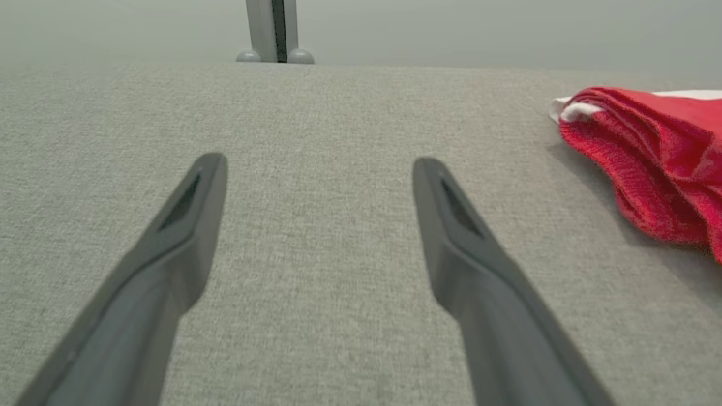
**depth of the spot at (528, 183)
Answer in cm. Round it. Don't use digits.**
twenty-six centimetres

**Tell me: the spot at (445, 101) or the spot at (335, 250), which is nearer the camera?**
the spot at (335, 250)

**how far the spot at (335, 250) from the spot at (194, 110)
Answer in cm. Round it. Don't use digits.**
sixteen centimetres

**How far from the camera would you say the spot at (361, 277) is (cm)? Round it. Don't use digits.**
twenty centimetres

**Say the depth of the spot at (93, 197). Answer in cm. Round it. Don't use digits.**
twenty-four centimetres

**how far the spot at (445, 101) from the spot at (528, 183)
Answer in cm. Round it. Don't use digits.**
ten centimetres

**How much distance separates the camera from the spot at (92, 240) (cm)? Round it. Don't use digits.**
twenty-one centimetres

**What's the range from the camera to the spot at (194, 110) (cm)? Round it. Don't use digits.**
thirty-one centimetres

